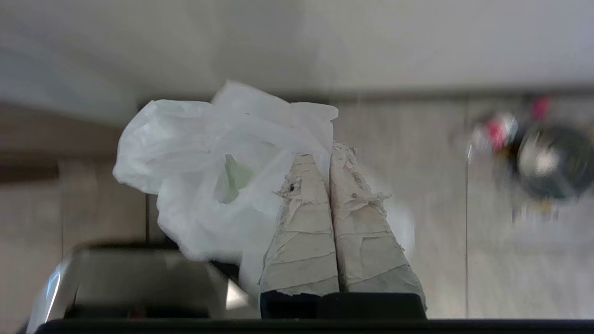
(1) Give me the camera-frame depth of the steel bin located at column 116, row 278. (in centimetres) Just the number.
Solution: 54.6
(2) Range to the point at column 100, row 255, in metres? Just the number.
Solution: 0.544
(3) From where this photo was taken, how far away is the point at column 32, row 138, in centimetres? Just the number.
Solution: 48.4
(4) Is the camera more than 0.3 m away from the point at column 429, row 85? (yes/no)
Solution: yes
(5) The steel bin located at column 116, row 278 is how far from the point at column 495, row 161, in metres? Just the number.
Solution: 0.859
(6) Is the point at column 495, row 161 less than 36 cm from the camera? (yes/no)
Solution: no
